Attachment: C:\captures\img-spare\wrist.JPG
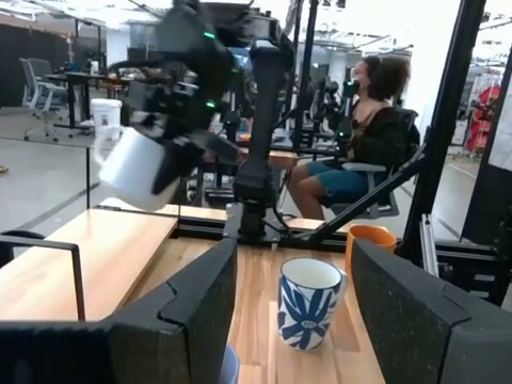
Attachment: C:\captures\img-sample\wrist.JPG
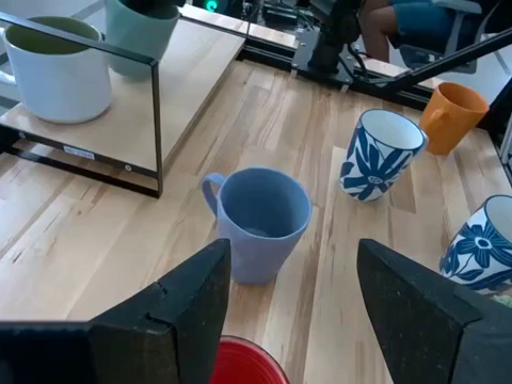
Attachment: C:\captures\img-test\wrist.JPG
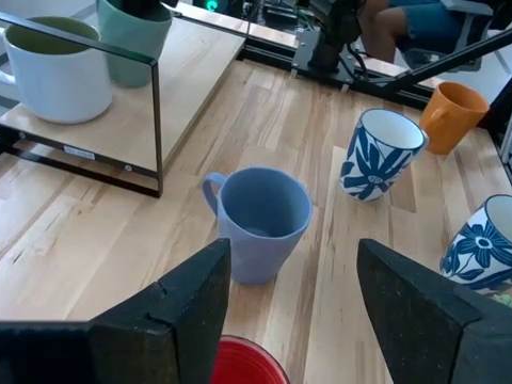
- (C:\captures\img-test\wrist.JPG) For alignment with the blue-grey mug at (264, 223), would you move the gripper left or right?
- Should be left.
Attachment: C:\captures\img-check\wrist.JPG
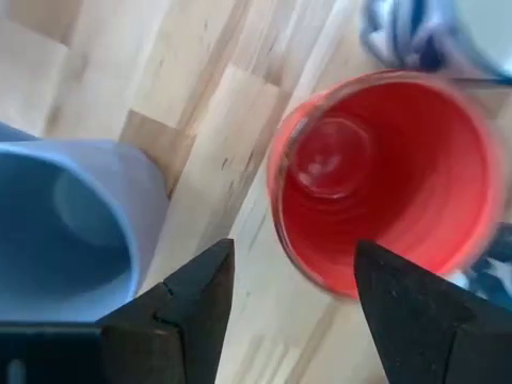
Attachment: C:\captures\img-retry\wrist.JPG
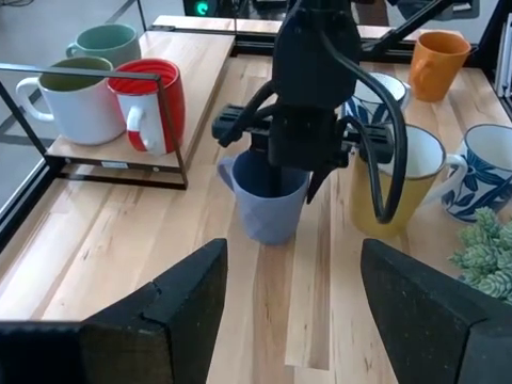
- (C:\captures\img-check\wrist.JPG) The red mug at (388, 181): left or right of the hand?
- Right, judging by the image.
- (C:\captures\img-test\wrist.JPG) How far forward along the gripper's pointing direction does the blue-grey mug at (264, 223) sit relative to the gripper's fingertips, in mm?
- Roughly 262 millimetres ahead of the tips.
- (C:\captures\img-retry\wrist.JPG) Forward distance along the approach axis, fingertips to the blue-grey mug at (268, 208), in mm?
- I'd say 247 millimetres.
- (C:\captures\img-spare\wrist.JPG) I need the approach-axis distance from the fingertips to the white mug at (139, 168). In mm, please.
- 336 millimetres.
